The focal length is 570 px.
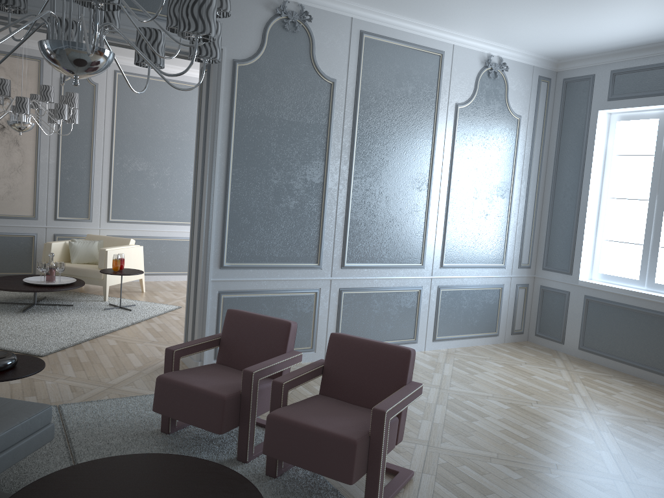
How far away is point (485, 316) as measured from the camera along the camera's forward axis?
17.8 ft

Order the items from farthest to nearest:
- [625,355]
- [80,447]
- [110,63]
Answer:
[625,355] → [80,447] → [110,63]

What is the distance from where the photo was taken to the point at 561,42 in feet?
15.9

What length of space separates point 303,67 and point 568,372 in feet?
10.7

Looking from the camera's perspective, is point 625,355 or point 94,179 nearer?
point 625,355

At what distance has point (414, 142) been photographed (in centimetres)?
478

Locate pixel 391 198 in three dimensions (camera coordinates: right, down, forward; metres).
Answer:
(0.49, -0.33, 4.72)

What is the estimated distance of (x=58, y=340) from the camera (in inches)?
177

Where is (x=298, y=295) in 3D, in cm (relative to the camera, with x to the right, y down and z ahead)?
(-25, 43, 438)

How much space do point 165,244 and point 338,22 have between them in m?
4.22

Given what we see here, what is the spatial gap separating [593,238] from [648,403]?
5.56ft

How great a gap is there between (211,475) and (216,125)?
2428 millimetres

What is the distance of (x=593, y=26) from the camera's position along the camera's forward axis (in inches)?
173

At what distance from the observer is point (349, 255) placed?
457cm

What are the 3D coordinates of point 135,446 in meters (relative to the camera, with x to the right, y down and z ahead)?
(-0.97, 1.03, 2.85)

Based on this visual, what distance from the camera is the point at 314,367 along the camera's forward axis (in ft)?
9.40

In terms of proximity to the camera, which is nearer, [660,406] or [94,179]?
[660,406]

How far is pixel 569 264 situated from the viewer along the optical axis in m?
5.39

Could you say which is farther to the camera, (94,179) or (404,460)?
(94,179)

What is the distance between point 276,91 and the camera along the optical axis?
4.10 metres

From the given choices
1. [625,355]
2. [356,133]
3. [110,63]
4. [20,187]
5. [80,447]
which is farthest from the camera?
[20,187]

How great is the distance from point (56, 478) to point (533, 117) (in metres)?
4.91

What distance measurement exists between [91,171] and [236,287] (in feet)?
12.3
